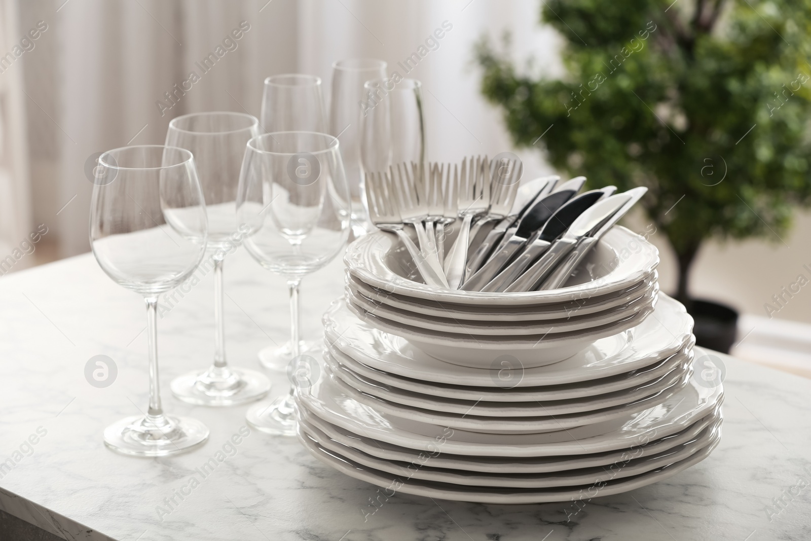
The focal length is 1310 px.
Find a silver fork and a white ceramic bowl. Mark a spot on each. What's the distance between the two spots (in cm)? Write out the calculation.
Silver fork: pixel (467, 212), depth ≈ 98.8 cm
White ceramic bowl: pixel (590, 279), depth ≈ 94.7 cm
Offset in the image plane ≈ 10.0 cm
Depth offset = 98.8 - 94.7 = 4.1 cm
Distance = √(offset in the image plane² + depth offset²) = √(10.0² + 4.1²) = 10.8 cm
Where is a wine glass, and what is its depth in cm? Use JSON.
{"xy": [148, 264], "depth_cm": 89.5}
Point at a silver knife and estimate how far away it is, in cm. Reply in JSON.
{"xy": [546, 237], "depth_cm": 94.0}
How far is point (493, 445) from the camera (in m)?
0.83
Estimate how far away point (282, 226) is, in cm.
94.1
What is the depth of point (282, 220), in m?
0.94
